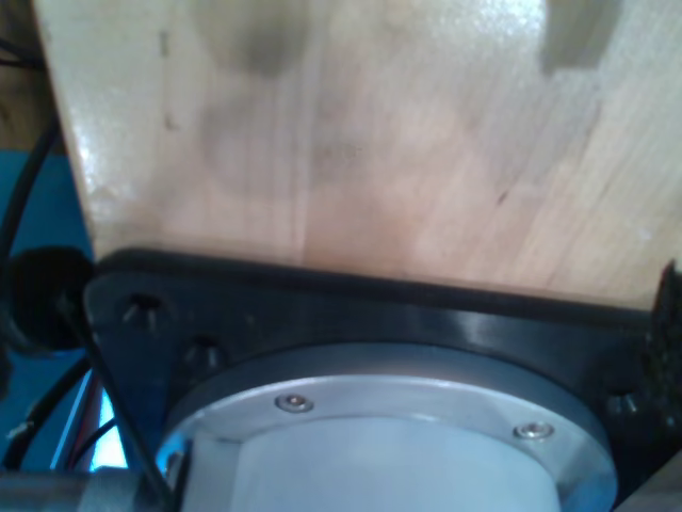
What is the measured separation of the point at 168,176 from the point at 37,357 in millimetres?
57

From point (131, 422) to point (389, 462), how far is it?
5.7cm

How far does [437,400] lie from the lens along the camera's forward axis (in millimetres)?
139

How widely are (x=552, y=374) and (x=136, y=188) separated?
9.7cm

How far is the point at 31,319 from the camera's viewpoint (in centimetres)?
14.0

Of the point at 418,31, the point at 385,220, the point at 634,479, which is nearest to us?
the point at 418,31

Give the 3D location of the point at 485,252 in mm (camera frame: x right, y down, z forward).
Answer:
(29, -2, 127)

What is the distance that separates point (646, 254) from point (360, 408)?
6.5 cm

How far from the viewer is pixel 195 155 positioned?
114 mm

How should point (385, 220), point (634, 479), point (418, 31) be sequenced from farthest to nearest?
point (634, 479) → point (385, 220) → point (418, 31)

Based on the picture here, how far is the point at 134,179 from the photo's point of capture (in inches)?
4.69

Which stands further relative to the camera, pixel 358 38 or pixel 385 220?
pixel 385 220

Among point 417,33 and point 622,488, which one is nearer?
point 417,33

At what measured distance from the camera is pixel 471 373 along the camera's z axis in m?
0.134

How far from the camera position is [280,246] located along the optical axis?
0.130 m

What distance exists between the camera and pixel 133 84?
0.104m

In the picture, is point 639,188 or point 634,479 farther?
point 634,479

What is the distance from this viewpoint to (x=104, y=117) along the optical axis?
0.109 m

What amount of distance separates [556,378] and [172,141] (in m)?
0.097

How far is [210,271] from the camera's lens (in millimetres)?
133

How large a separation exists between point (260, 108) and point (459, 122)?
1.28 inches

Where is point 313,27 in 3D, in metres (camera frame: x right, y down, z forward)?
(-0.004, -0.034, 0.095)

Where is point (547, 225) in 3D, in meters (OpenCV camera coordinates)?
(0.039, -0.006, 0.121)
